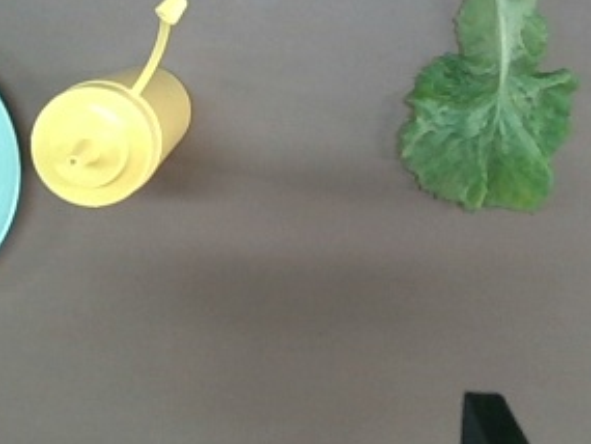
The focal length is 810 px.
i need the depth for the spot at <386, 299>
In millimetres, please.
596 mm

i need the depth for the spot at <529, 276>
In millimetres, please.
593 mm

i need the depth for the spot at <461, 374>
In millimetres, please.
611 mm

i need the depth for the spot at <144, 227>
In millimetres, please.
579 mm

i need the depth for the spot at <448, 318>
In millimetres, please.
600 mm

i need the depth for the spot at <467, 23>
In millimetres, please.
540 mm

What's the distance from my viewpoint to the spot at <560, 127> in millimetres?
559 mm

